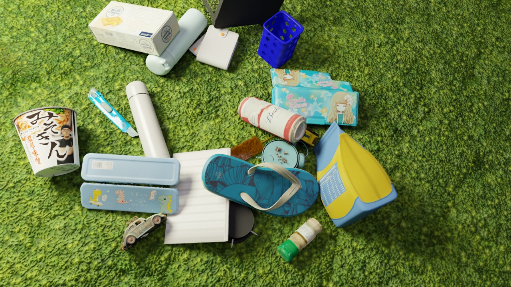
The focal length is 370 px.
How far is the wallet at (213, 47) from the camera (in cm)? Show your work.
Opposite edges: (190, 47), (230, 62)
Real size across the line of sight ≈ 11.7 cm
Size in pixels = √((230 - 190)² + (62 - 47)²) = 43 px
Depth = focal length × real size / size in pixels = 370 × 11.7 / 43 = 100.7 cm
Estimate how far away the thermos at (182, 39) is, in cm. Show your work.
Opposite edges: (202, 13), (151, 71)
Real size across the line of sight ≈ 20.4 cm
Size in pixels = √((202 - 151)² + (71 - 13)²) = 77 px
Depth = focal length × real size / size in pixels = 370 × 20.4 / 77 = 98.0 cm
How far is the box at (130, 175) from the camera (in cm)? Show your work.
Opposite edges: (80, 186), (179, 193)
Real size across the line of sight ≈ 21.2 cm
Size in pixels = √((179 - 80)² + (193 - 186)²) = 99 px
Depth = focal length × real size / size in pixels = 370 × 21.2 / 99 = 79.2 cm
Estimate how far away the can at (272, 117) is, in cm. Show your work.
Opposite edges: (239, 105), (305, 132)
Real size across the line of sight ≈ 17.3 cm
Size in pixels = √((305 - 239)² + (132 - 105)²) = 71 px
Depth = focal length × real size / size in pixels = 370 × 17.3 / 71 = 90.2 cm
